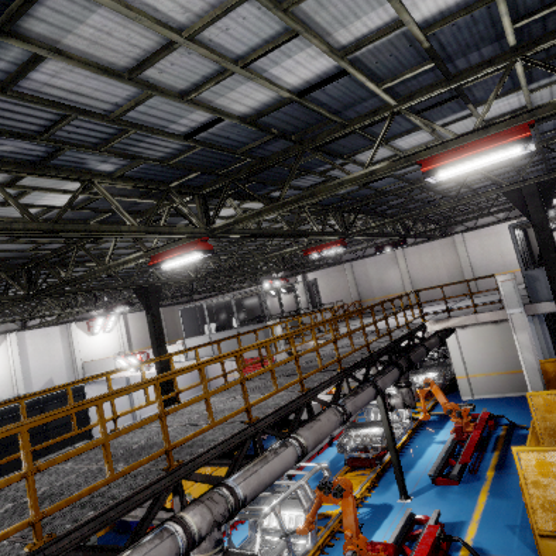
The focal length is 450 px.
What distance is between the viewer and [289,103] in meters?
6.69

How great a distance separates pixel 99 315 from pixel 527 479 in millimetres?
30037

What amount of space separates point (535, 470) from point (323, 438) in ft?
14.4

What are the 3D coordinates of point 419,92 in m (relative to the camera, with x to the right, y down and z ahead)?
(2.39, -3.15, 7.41)

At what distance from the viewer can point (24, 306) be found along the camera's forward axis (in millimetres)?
26135

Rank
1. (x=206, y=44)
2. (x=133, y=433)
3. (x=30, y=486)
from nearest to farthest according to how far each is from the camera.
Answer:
(x=206, y=44) < (x=30, y=486) < (x=133, y=433)

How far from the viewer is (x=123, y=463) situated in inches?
303

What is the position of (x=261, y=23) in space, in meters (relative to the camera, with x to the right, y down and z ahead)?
(-0.18, -2.77, 4.70)

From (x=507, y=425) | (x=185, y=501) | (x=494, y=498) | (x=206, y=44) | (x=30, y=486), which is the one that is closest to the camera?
(x=206, y=44)

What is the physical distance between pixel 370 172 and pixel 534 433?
937cm

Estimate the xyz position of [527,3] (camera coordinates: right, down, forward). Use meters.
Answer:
(3.13, -3.47, 5.46)

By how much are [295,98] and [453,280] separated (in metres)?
25.3

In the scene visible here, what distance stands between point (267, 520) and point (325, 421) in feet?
14.5

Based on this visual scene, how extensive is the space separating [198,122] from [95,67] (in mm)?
2200

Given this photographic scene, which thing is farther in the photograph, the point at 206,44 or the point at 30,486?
the point at 30,486

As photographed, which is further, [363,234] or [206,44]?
[363,234]

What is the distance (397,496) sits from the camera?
1374cm

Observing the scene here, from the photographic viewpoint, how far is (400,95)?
294 inches

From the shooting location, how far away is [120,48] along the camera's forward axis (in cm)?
461

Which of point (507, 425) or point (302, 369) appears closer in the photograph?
point (302, 369)

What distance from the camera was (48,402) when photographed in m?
19.5

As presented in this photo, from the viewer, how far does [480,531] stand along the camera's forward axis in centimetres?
1110

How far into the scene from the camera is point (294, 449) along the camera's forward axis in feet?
27.8
